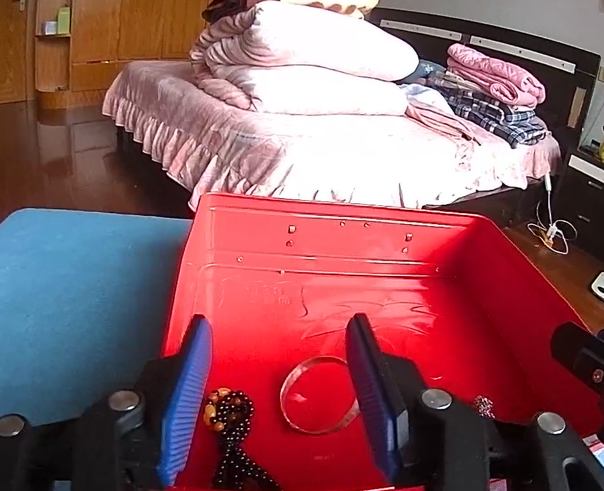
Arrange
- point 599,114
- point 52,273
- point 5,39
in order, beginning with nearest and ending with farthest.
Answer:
1. point 52,273
2. point 599,114
3. point 5,39

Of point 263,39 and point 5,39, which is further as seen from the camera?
point 5,39

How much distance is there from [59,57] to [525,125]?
334.2cm

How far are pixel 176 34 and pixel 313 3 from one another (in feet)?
8.070

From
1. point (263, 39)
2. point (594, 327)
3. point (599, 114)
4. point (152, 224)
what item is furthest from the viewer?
point (599, 114)

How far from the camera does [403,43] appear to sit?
124.1 centimetres

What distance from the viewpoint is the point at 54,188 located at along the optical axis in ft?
5.125

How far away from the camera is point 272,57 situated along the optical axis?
3.209ft

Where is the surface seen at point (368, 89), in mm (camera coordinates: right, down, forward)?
(219, -501, 1210)

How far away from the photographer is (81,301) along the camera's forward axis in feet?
0.849

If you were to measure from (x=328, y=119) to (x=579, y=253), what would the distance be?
156.6 cm

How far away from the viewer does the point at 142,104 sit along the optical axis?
1.572 metres

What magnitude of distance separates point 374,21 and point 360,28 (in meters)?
2.226

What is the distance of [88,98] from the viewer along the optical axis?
2.736 metres

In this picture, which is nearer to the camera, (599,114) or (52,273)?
(52,273)

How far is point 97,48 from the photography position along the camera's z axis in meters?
2.578

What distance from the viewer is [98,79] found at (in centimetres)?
271.4

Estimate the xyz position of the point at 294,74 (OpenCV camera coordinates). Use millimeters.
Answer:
(-18, -478, 1042)

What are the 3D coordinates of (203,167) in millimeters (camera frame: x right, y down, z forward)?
(-277, -219, 1085)

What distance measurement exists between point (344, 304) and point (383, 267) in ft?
0.188

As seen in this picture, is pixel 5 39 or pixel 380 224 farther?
pixel 5 39

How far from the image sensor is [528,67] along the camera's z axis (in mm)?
2031

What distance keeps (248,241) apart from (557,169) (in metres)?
2.152
